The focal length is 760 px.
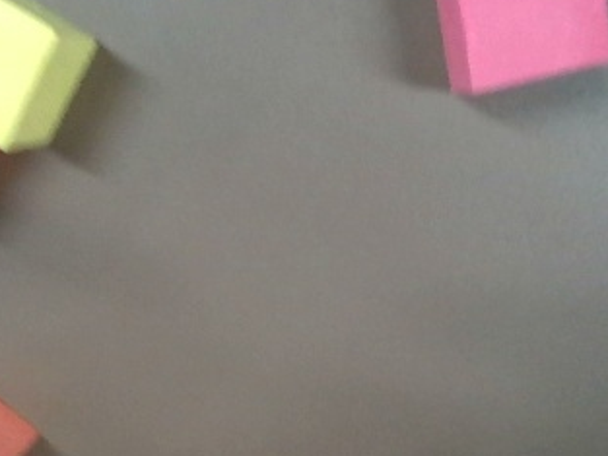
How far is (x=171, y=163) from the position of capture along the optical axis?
1.334 ft

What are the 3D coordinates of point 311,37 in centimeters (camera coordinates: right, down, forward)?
(0.3, -9.4, 39.3)

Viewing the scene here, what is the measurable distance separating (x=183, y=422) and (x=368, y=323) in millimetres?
123

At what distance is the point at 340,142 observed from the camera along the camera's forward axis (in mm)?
400

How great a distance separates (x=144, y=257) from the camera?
0.416 m

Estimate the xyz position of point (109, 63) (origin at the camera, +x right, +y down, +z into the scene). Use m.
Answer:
(-0.101, -0.085, 0.400)

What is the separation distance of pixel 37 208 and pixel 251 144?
0.408 ft

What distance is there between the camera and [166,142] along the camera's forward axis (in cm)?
40.5

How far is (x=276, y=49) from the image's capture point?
0.394 meters

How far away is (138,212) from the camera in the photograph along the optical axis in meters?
0.412

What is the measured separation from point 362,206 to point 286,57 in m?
0.086

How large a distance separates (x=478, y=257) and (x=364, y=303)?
0.215ft

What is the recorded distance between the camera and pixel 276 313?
1.368 ft

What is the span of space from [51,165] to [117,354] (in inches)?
4.39

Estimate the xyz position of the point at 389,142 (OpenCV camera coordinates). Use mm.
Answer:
(44, -43, 399)

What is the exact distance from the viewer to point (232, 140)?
403 millimetres

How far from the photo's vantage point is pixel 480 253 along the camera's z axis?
406 millimetres

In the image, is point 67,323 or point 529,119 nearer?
point 529,119

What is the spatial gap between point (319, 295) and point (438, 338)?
0.228 feet

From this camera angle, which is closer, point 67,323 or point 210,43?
point 210,43
